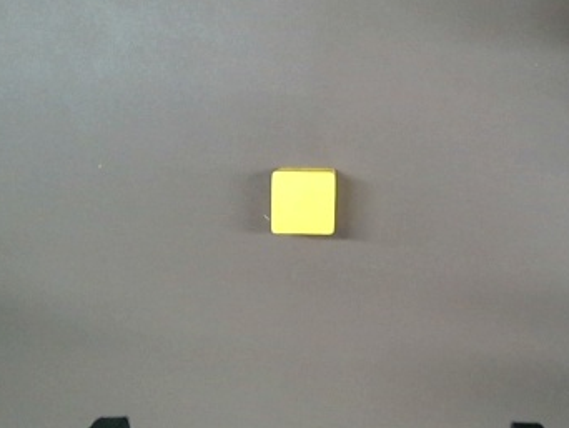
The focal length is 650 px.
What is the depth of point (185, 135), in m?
0.546
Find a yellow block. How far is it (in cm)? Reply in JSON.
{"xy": [303, 192], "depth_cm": 49.9}
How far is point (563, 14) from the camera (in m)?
0.534
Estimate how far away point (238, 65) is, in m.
0.540
